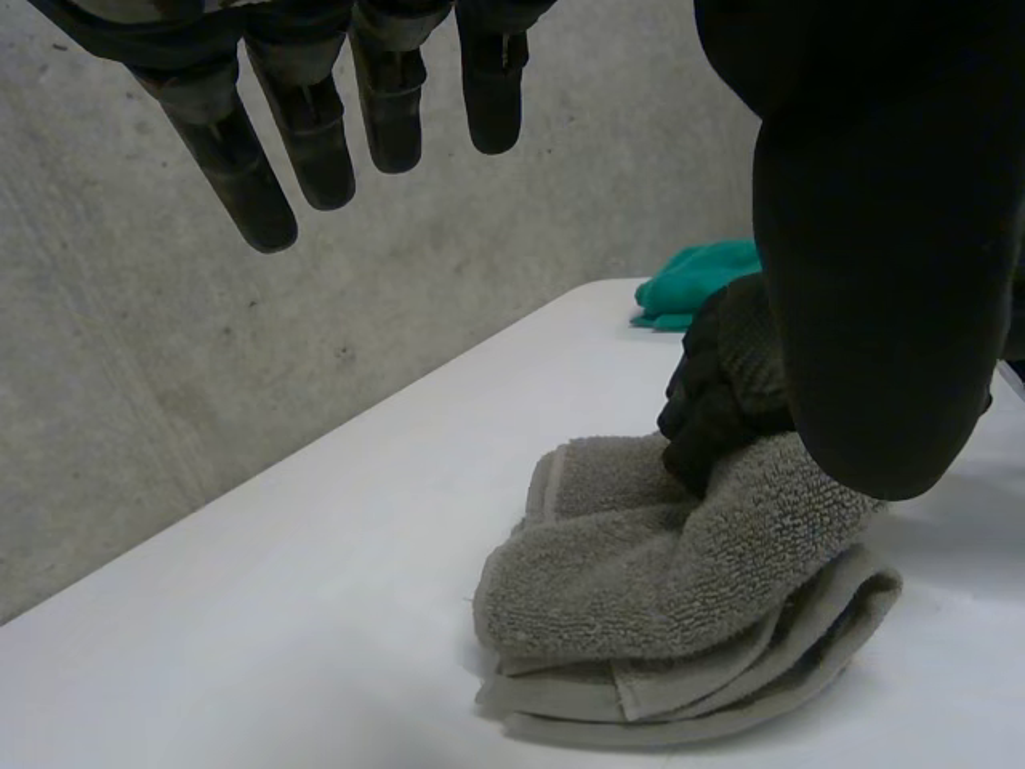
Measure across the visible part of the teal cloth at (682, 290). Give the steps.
Actual size ≈ 15.5 cm
Opposite edges: (639, 326), (744, 240)
Size in pixels = √((744 − 639)² + (326 − 240)²) = 136 px
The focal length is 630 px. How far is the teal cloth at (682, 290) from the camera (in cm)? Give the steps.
Depth = focal length × actual size ÷ size in pixels = 630 × 15.5 ÷ 136 = 71.8 cm
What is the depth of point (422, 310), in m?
0.81
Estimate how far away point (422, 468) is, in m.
0.57
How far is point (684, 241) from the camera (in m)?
1.22
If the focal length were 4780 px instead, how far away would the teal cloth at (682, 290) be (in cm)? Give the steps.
Depth = focal length × actual size ÷ size in pixels = 4780 × 15.5 ÷ 136 = 544.8 cm
